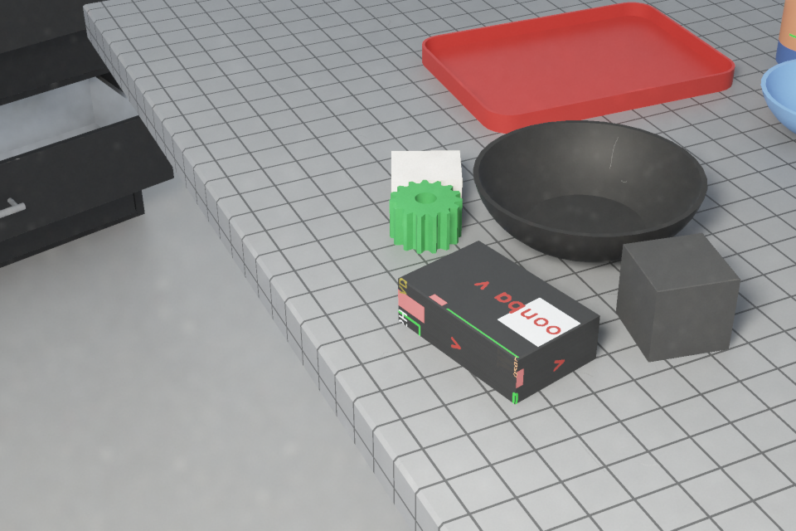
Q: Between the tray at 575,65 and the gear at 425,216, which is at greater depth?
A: The tray is more distant.
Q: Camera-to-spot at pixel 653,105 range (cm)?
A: 85.2 centimeters, roughly.
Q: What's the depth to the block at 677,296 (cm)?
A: Around 60.6 centimeters.
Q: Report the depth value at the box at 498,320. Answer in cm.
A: Estimated at 60.8 centimeters.
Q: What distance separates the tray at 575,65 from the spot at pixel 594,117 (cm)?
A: Best guess: 7.2 centimeters.
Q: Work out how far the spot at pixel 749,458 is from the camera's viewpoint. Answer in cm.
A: Maybe 56.8 centimeters.
